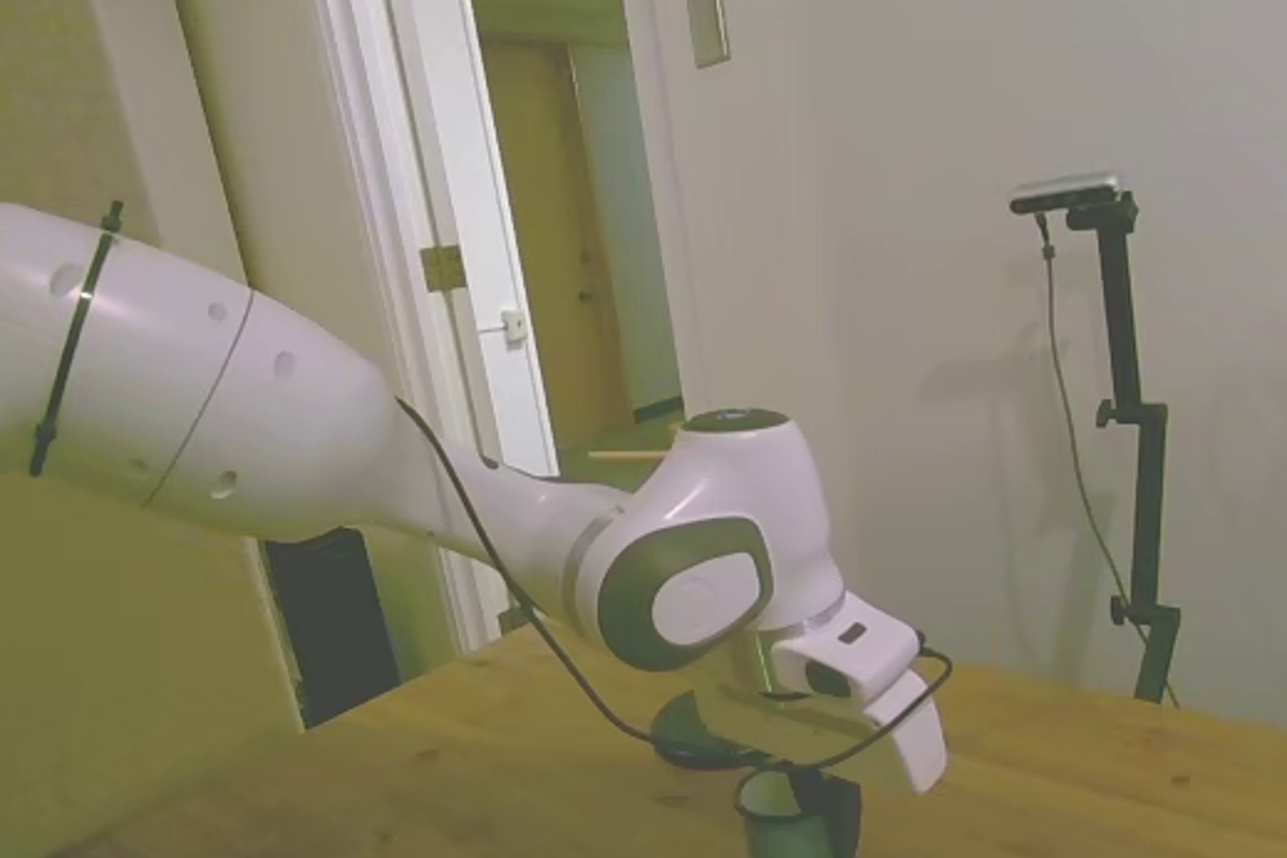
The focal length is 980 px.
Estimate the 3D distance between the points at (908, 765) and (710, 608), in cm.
16.4
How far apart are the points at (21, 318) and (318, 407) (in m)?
0.108
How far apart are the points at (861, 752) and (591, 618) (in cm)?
20.5
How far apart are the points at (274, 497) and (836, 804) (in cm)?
43.1
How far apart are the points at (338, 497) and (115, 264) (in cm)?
12.8
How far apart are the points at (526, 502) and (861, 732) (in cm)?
25.9
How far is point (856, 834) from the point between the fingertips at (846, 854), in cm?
2.2
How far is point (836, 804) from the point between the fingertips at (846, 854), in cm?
6.0
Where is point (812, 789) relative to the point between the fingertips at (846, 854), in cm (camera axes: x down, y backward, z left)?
-5.5, 2.3, 2.7
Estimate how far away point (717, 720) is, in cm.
72.6
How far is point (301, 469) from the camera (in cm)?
42.6
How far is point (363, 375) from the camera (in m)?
0.453
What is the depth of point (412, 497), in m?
0.565
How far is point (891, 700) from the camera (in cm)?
59.7
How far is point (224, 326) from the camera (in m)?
0.409
